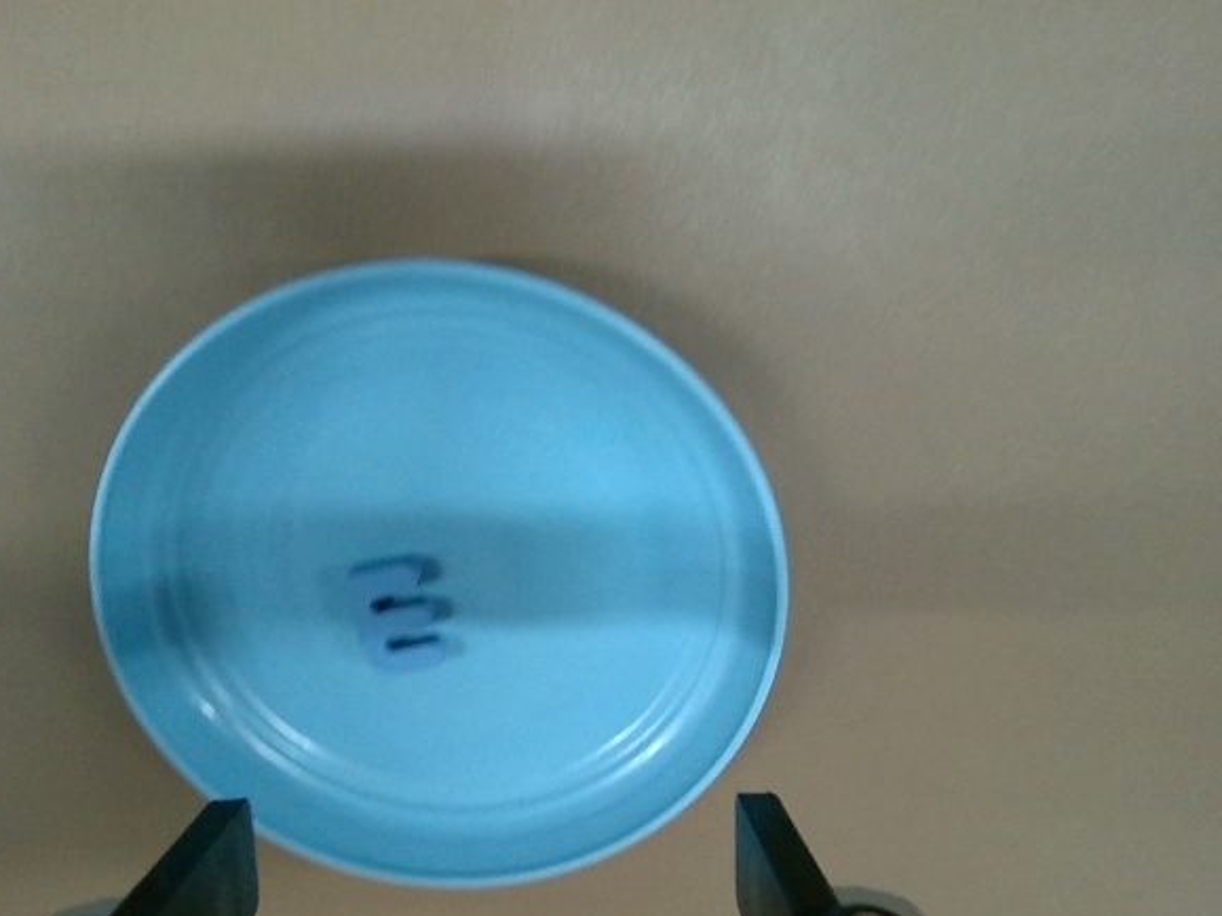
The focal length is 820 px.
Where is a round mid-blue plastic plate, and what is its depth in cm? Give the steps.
Position in the image: (469, 416)
Opposite edges: (91, 573), (786, 573)
Apparent size = 786 − 91 = 695 px
Actual size ≈ 19.4 cm
Depth = focal length × actual size ÷ apparent size = 820 × 19.4 ÷ 695 = 22.9 cm
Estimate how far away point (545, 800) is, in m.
0.269
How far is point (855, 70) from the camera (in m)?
0.204
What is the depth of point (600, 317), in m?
0.201
